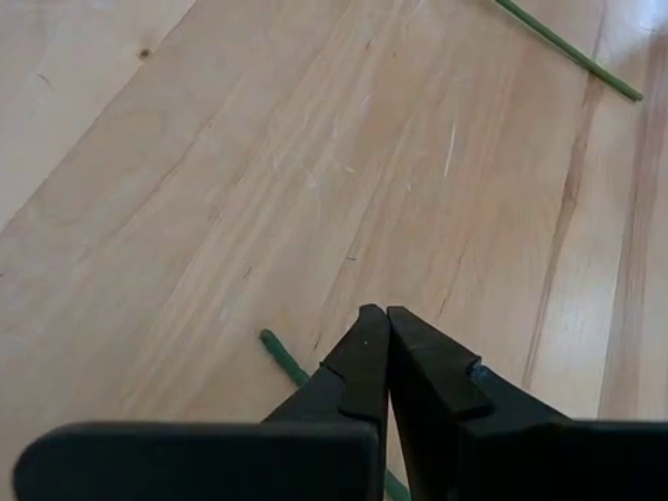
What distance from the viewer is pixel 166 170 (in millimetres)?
149

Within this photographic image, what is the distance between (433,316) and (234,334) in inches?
3.13

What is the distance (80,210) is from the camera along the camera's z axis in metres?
0.14

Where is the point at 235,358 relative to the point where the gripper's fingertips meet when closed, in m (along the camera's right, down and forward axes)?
(-0.043, 0.014, 0.034)

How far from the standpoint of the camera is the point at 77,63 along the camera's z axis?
0.476 ft

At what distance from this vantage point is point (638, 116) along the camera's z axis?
286 millimetres

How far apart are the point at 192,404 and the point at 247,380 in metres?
0.02

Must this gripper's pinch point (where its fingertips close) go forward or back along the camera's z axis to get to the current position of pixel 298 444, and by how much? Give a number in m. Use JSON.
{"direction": "back", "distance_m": 0.074}

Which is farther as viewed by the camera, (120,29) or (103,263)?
(120,29)

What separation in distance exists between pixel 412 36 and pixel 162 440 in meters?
0.22

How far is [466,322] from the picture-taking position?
0.610 ft

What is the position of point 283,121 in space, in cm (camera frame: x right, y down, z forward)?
(-1.9, -4.9, 17.2)

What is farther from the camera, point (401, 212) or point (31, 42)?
point (401, 212)

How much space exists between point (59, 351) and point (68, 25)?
10.4 centimetres

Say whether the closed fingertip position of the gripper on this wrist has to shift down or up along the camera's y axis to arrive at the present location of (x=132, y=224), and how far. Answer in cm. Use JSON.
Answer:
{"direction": "up", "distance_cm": 2.8}

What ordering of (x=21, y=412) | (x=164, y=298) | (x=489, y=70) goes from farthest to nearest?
1. (x=489, y=70)
2. (x=164, y=298)
3. (x=21, y=412)

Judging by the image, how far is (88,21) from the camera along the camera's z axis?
0.15m

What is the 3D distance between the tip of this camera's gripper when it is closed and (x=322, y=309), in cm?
5.3

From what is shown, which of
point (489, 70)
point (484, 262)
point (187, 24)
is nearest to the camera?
point (187, 24)

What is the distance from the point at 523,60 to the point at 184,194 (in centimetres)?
20.3

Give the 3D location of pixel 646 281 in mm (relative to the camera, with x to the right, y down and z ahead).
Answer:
(175, 18, 246)

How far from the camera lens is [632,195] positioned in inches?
10.29

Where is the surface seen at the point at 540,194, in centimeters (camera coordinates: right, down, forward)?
(10.5, -2.8, 22.6)

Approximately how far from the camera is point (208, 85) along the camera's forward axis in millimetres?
162

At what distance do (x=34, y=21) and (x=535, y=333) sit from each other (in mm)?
222

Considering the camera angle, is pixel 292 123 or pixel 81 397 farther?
pixel 292 123

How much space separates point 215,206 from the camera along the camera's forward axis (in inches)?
6.01
